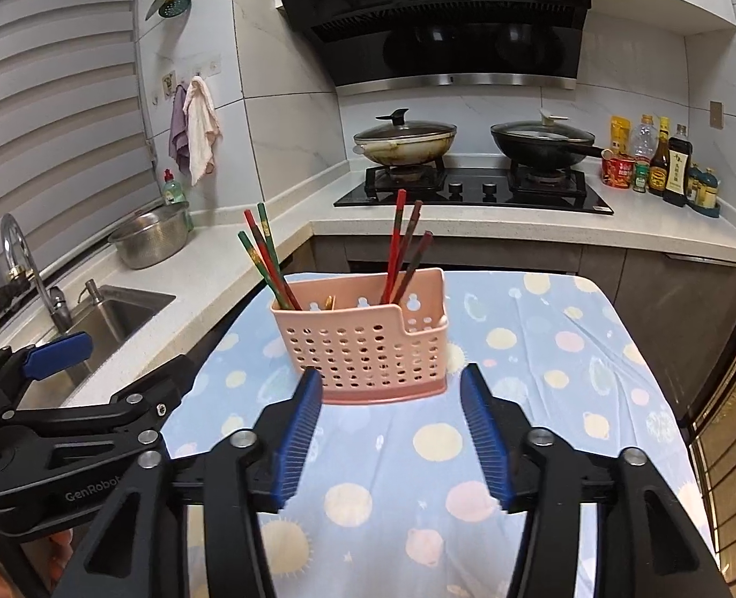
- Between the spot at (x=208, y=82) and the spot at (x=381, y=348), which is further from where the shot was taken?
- In this photo, of the spot at (x=381, y=348) and the spot at (x=208, y=82), the more distant one is the spot at (x=208, y=82).
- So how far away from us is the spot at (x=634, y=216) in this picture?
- Looking through the camera, the spot at (x=634, y=216) is about 62.8 cm away.
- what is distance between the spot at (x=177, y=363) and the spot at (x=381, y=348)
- The 3D distance between the spot at (x=177, y=363) and the spot at (x=381, y=348) comes to 24.5 cm.
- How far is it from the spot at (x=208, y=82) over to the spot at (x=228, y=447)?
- The straight-line distance between the spot at (x=208, y=82) and the spot at (x=228, y=447) is 98.7 cm.
